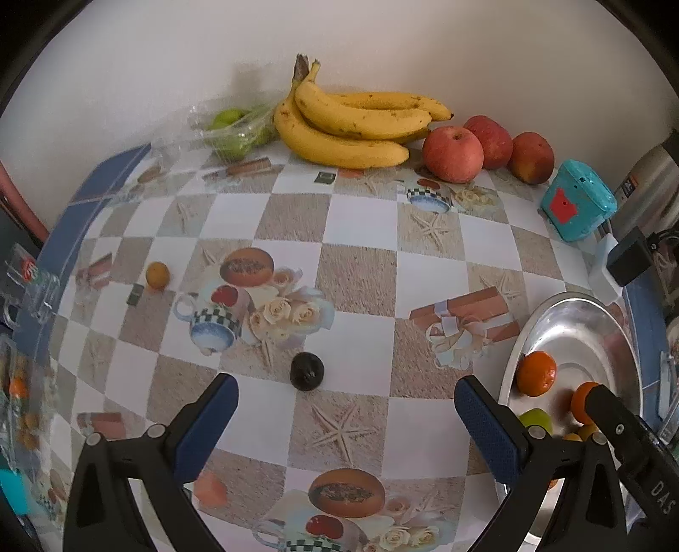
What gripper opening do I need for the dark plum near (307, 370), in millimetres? 23 mm
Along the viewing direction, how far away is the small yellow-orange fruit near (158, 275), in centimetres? 19.9 cm
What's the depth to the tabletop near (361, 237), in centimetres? 23.1 cm
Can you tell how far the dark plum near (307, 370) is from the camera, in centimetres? 16.4 cm
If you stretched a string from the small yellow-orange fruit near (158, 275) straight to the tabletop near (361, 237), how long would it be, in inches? 7.7 in
